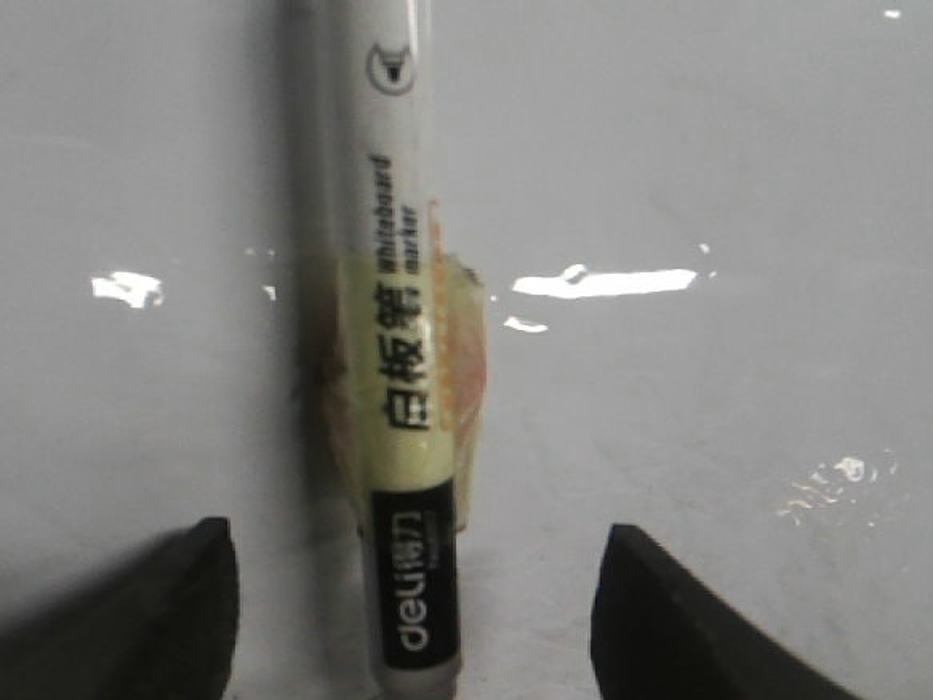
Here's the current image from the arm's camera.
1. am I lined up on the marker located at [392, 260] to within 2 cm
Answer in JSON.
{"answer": false}
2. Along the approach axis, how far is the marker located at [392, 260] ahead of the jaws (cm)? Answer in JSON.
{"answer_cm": 1}
